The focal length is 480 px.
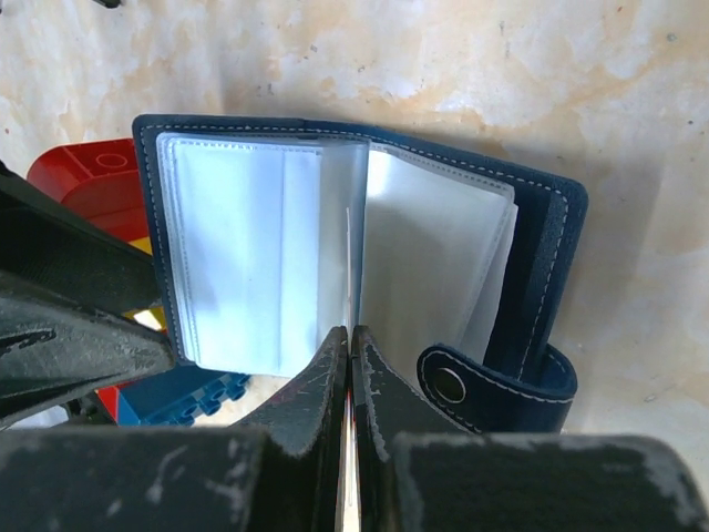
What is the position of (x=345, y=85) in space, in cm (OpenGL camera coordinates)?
(-0.3, 6.0, -16.1)

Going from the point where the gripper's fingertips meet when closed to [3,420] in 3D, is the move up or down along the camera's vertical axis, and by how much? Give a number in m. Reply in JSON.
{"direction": "down", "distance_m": 0.027}

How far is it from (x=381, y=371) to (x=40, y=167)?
193mm

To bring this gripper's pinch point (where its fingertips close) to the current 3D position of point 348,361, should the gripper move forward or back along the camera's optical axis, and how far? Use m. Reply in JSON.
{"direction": "back", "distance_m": 0.035}

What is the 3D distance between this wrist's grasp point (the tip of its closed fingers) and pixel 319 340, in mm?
35

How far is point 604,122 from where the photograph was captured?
0.368 feet

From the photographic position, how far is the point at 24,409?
0.15 m

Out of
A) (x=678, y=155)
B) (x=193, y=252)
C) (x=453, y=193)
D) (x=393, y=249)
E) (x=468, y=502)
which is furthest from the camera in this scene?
(x=193, y=252)

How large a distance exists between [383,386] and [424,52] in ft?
0.32

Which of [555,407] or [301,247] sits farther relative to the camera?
[301,247]

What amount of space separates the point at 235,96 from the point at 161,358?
110 millimetres

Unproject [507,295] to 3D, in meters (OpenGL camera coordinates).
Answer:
(0.040, -0.008, -0.125)

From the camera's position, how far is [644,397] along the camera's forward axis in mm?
125

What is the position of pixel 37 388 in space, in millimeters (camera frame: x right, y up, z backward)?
(-104, -40, -158)

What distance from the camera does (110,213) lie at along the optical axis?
229 mm

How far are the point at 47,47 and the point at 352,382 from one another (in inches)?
13.15

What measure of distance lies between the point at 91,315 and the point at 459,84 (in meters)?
0.13

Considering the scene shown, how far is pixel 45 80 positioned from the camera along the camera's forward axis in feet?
1.09

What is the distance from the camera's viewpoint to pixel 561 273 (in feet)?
0.38

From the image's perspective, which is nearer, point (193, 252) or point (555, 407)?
point (555, 407)

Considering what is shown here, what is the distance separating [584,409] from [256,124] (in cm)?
13.6

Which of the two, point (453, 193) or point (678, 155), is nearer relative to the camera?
point (678, 155)

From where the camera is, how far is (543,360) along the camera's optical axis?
12.3cm

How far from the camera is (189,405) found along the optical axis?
24.8 cm

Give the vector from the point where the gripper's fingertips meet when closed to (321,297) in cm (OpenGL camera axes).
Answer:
(-1.1, 1.0, -2.4)

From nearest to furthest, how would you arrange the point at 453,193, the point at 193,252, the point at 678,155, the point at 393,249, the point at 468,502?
the point at 468,502 → the point at 678,155 → the point at 453,193 → the point at 393,249 → the point at 193,252

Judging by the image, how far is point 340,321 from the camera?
177 mm
